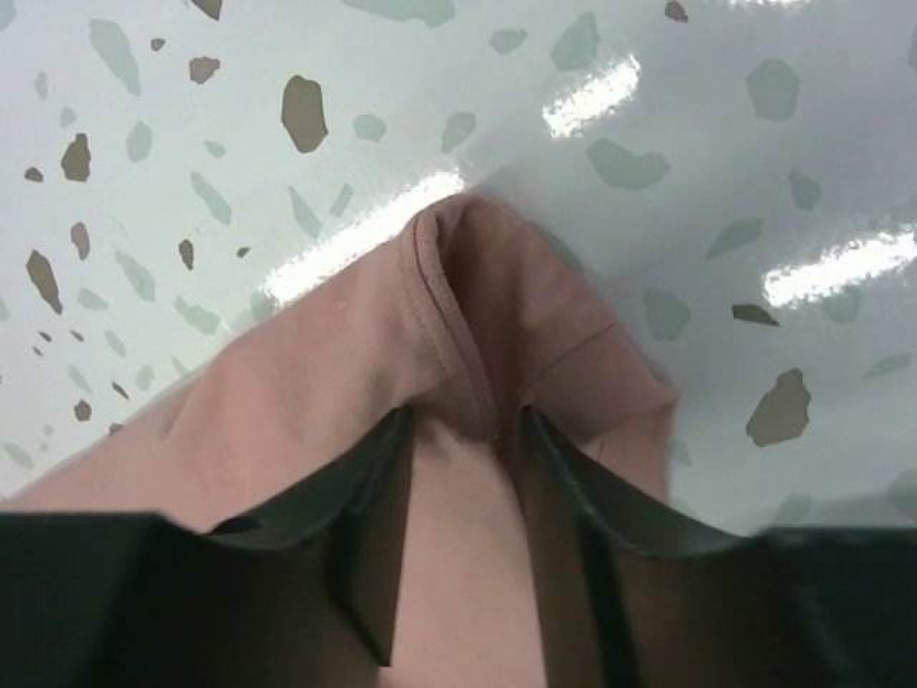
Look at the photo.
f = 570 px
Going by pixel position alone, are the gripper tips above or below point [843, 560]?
above
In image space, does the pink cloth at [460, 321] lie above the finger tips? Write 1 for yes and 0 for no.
1
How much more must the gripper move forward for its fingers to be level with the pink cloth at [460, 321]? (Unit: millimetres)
8
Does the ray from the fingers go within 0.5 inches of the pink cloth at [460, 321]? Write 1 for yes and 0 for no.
0
